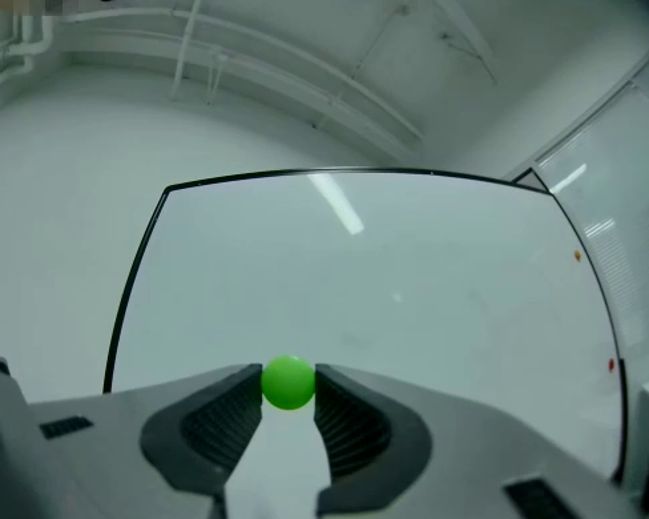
Distance from the round green magnet located at 289,382 to the spot at 244,253? No need to be exact. Answer in a sentence. -> The direct distance between the spot at 244,253 and the round green magnet located at 289,382 works out to 247mm.
Please estimate how far the spot at 209,147 lies from the spot at 283,406. No need to be exact. Answer in a sentence. -> The actual distance between the spot at 209,147 and the spot at 283,406 is close to 1380mm.
At what distance from the camera does the spot at 209,147 appear? No need to be exact. Answer in a sentence. -> The range from the camera to the spot at 209,147 is 1013mm.
Distance between the spot at 259,121 and the spot at 333,197 please
No need to be exact. Answer in a sentence. -> The spot at 259,121 and the spot at 333,197 are 1575mm apart.
Is the round green magnet located at 289,382 nearer the camera than the spot at 259,121, or is it the reverse? Answer in a sentence. -> Out of the round green magnet located at 289,382 and the spot at 259,121, closest to the camera is the round green magnet located at 289,382.
Can you tell if the spot at 444,322 is more than 620mm away from the camera? -> no
Distance of the spot at 283,406 from the lens? No need to be exact. Answer in a sentence. -> The spot at 283,406 appears at a camera distance of 98mm.
